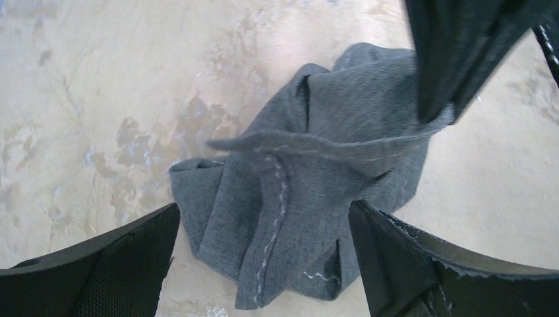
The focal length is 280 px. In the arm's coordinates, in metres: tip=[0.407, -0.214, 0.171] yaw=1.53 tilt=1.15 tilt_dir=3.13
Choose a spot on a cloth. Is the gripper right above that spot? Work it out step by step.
Cloth: at (294, 242)
Where the gripper would land: (282, 227)
Gap right in the image ~ 0.010 m
Gap up in the image ~ -0.013 m
Image right, in the arm's axes = (cos(yaw), sin(yaw)) = (cos(1.53), sin(1.53)) = (0.041, 0.999)
Image up, in the arm's axes = (-sin(yaw), cos(yaw)) = (-0.999, 0.041)
Move = gap right * image right + gap up * image up = 0.010 * (0.041, 0.999) + (-0.013) * (-0.999, 0.041) = (0.013, 0.009) m
New position = tip + move = (0.407, -0.214) + (0.013, 0.009) = (0.420, -0.205) m
Distance to move = sqrt(0.013**2 + 0.009**2) = 0.016 m
Lined up (within 0.02 m)? 0.016 < 0.02, so yes
